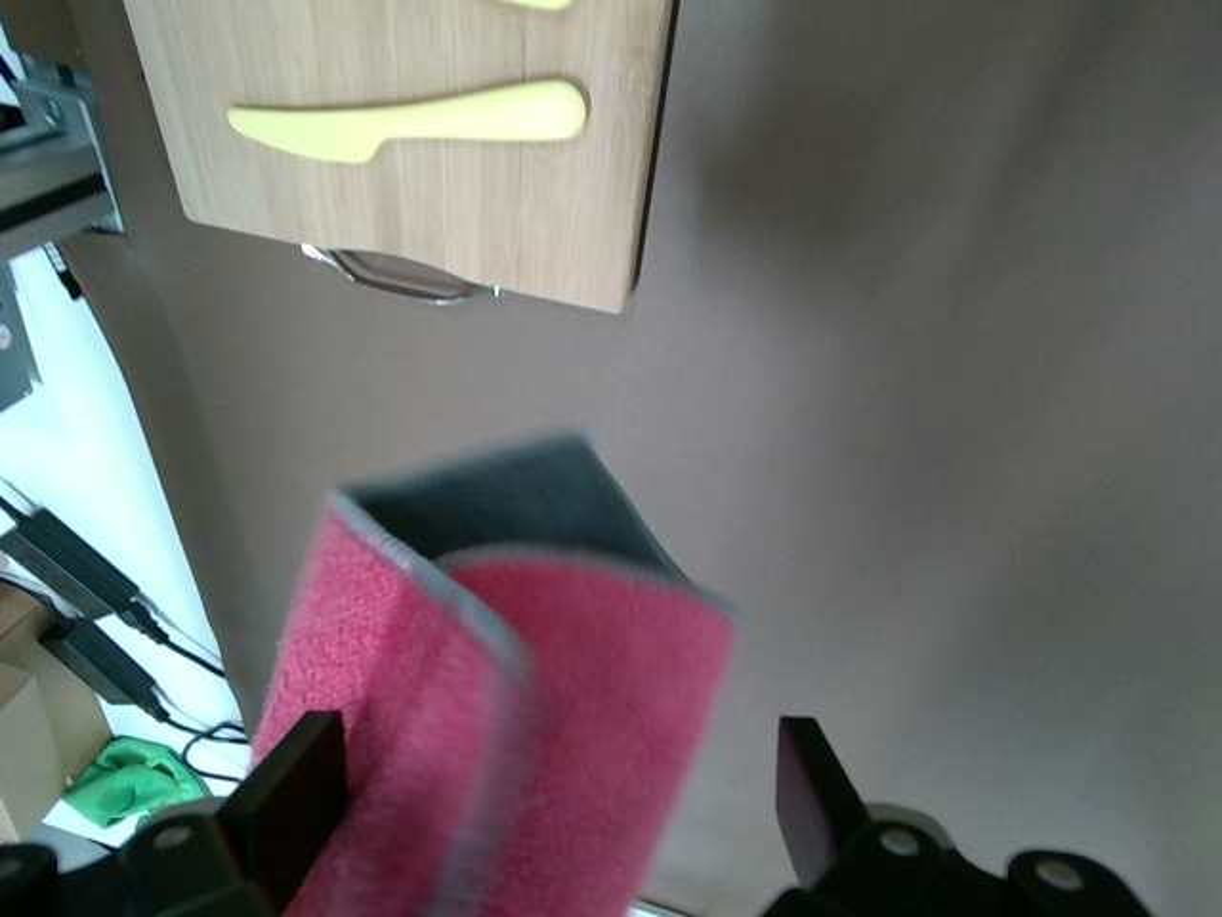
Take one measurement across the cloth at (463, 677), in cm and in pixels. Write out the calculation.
Actual size ≈ 10.5 cm
Endpoints: (273, 677), (722, 677)
Apparent size = 722 - 273 = 449 px
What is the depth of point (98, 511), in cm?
58.8
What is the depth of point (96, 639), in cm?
73.0
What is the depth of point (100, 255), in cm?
42.3
